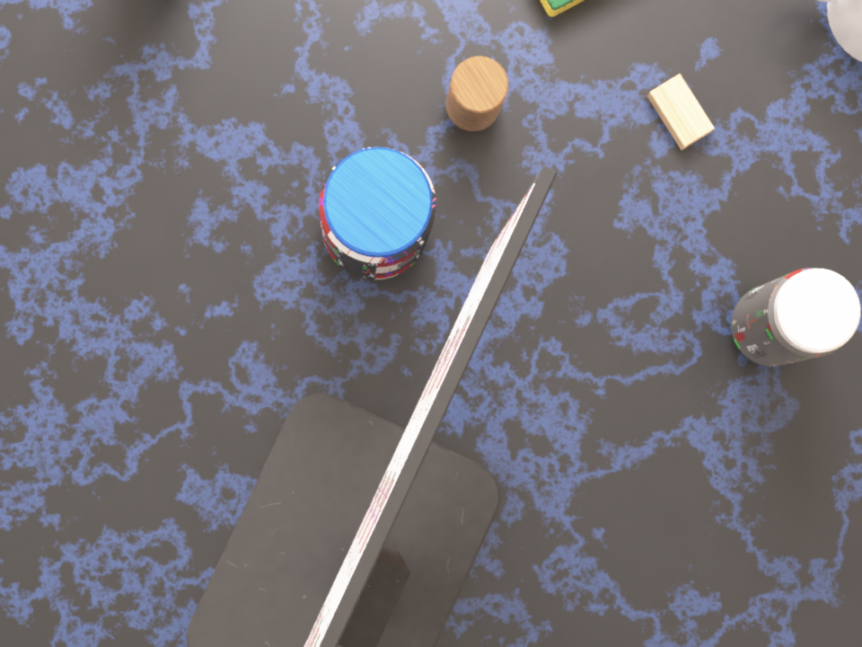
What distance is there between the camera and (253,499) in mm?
1315

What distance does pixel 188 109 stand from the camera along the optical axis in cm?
134.4

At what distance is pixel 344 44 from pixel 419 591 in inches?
16.25

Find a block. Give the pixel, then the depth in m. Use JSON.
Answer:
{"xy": [681, 111], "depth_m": 1.345}

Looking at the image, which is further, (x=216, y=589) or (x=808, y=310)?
(x=216, y=589)

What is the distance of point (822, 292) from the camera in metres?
1.209

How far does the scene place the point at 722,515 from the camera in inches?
52.73

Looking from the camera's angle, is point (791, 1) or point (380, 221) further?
point (791, 1)

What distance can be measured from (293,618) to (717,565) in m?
0.318

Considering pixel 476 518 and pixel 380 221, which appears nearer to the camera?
pixel 380 221

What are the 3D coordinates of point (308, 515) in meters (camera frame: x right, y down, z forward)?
(-0.090, 0.141, 1.316)

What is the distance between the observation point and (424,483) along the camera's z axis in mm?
1321

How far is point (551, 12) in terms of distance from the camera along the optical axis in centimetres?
134.7

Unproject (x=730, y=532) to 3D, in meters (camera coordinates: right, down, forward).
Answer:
(0.224, 0.156, 1.339)

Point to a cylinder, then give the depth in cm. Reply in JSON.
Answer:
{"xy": [476, 93], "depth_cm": 128.0}

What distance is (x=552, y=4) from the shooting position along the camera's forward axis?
133.6 centimetres

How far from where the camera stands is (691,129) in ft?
4.412

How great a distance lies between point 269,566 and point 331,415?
119mm

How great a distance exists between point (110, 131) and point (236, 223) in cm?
11.6
